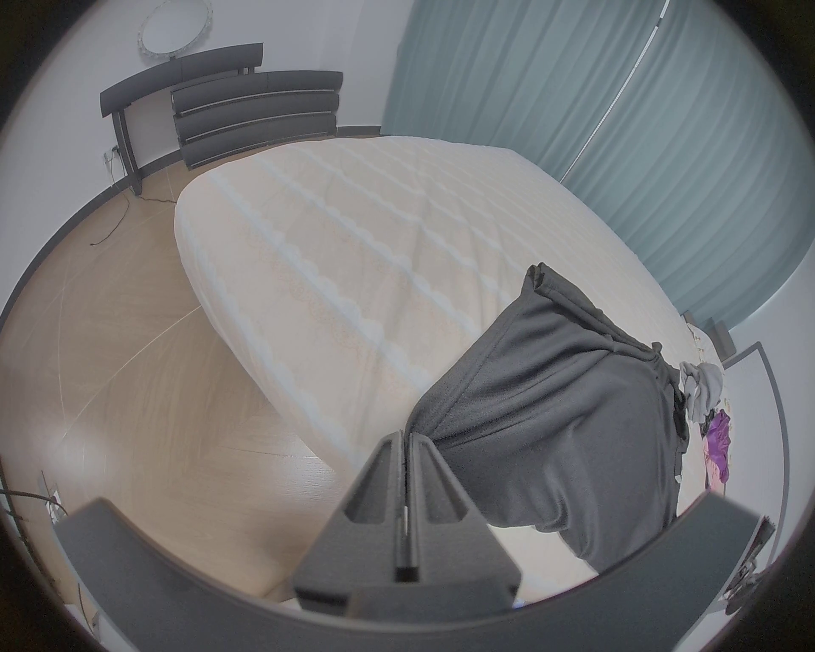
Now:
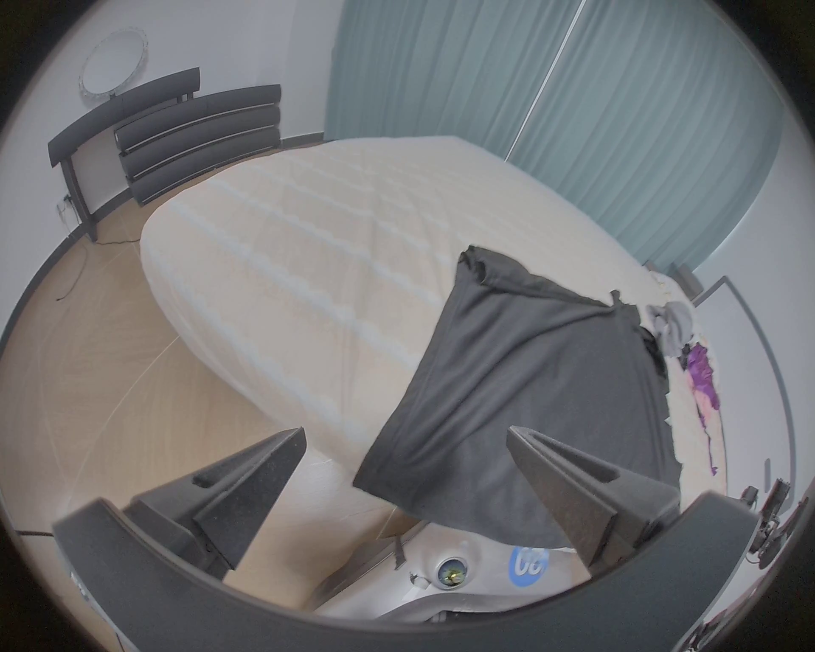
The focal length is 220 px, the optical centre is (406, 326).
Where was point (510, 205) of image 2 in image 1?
[562, 232]
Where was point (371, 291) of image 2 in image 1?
[405, 309]
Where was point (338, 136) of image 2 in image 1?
[395, 132]
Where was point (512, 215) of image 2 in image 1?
[564, 244]
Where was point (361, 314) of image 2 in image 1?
[391, 334]
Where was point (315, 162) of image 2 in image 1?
[367, 155]
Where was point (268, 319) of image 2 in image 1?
[288, 321]
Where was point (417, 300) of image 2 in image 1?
[454, 328]
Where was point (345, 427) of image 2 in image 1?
[351, 457]
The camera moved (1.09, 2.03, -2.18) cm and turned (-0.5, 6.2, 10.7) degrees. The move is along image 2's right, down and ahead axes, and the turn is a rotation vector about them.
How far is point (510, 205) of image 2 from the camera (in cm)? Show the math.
In image 1: (562, 232)
Lens distortion: too large to triangulate
Depth by eye: about 49.5 cm
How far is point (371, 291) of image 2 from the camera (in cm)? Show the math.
In image 1: (405, 309)
Lens distortion: small
Corrected for the turn = (405, 309) rotated by (0.5, -6.2, -10.7) degrees = (378, 310)
Parallax in y = 310 - 291 = 19 px
Pixels from centre = 310 - 326 = -16 px
Depth = (focal length * move down - pixels from centre * move ahead) / parallax = (220 * 2.03 - (-16) * (-2.18)) / 19 = (446.6 - 34.88) / 19 = 411.72 / 19 = 21.7 cm
